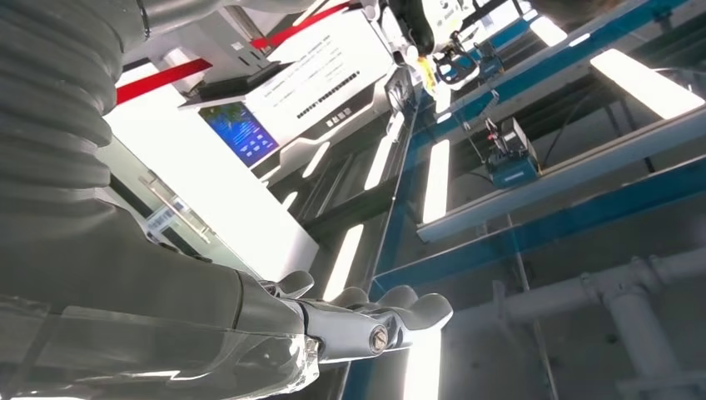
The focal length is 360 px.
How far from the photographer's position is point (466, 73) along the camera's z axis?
2111mm

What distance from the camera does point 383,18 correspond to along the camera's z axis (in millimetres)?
1823

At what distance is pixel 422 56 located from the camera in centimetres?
197.7

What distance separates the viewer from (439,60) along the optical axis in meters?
2.059
